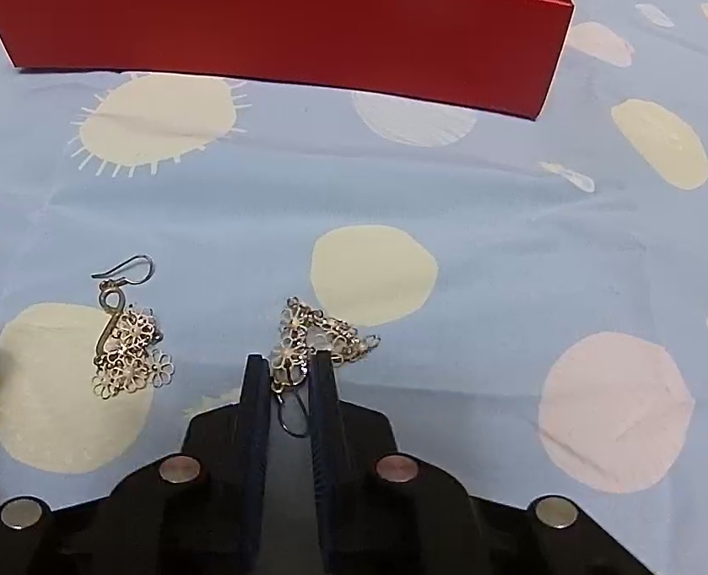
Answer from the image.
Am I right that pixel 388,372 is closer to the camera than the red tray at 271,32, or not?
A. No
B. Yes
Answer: B. Yes
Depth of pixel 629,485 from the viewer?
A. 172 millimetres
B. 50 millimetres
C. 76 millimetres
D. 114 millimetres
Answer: D. 114 millimetres
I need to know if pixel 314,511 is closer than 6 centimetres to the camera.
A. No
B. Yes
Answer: A. No
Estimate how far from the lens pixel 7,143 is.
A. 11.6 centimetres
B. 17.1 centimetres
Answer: B. 17.1 centimetres
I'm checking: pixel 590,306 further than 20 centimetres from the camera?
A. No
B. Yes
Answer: A. No
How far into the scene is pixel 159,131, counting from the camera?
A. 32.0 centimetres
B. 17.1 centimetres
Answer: B. 17.1 centimetres
